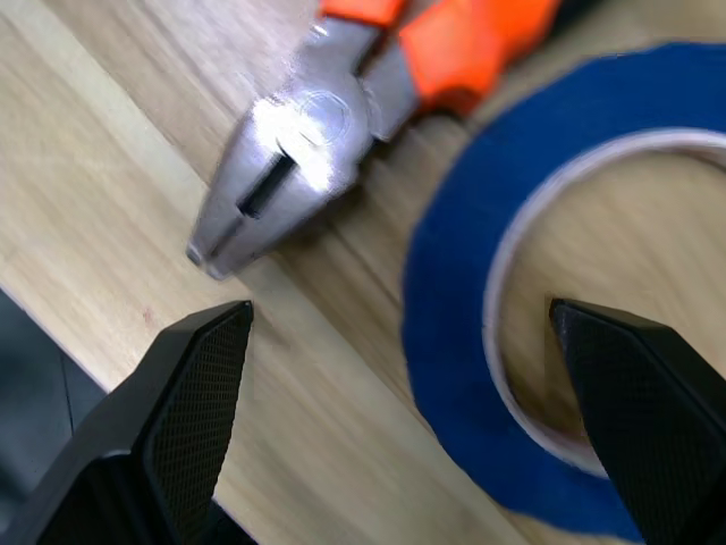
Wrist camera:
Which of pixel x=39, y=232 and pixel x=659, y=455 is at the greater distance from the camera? Pixel x=39, y=232.
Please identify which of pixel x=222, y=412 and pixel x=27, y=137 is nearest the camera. Pixel x=222, y=412.
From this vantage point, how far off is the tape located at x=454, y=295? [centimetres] Approximately 10.7 cm.
